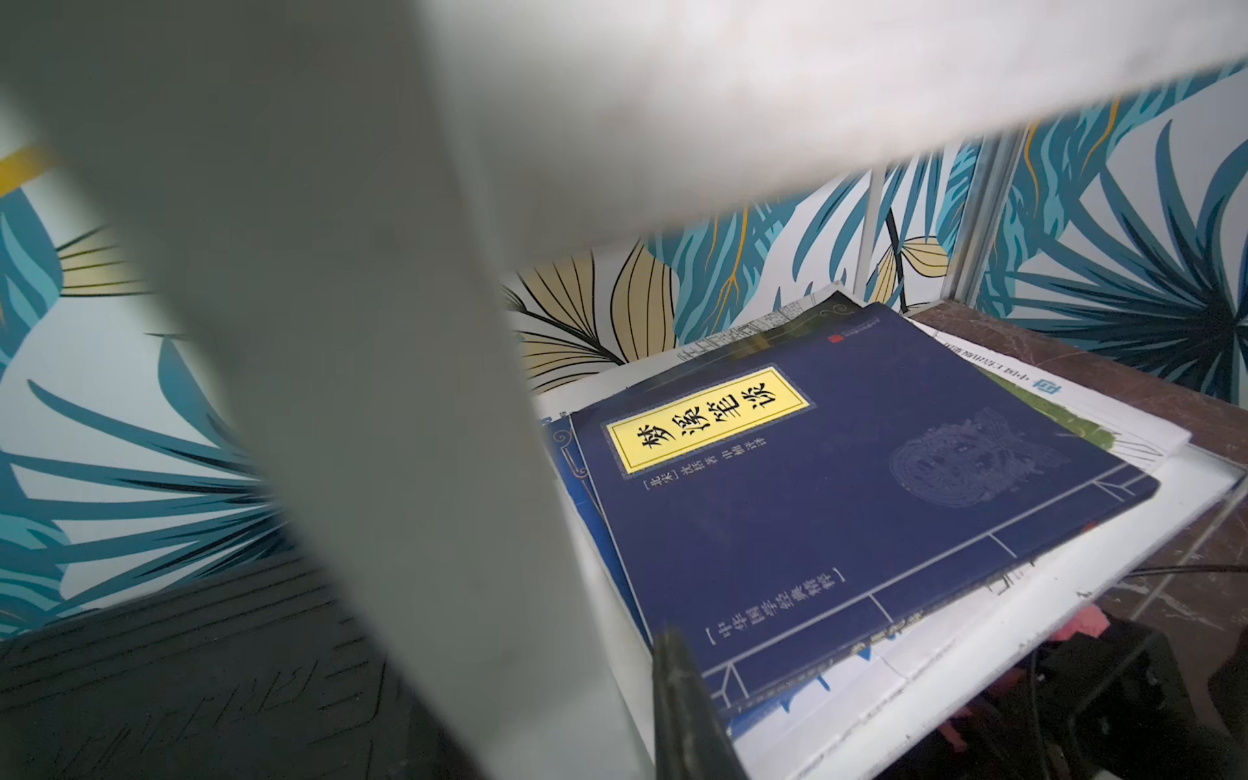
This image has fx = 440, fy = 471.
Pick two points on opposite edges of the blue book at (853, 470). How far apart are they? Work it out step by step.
Real span ≈ 14.1 cm
Opposite edges: (784, 341), (928, 610)
Apparent span = √((928 − 784)² + (610 − 341)²) = 305 px
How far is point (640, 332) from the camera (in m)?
0.513
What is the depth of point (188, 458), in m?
0.379
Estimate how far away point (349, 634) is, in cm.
29.3
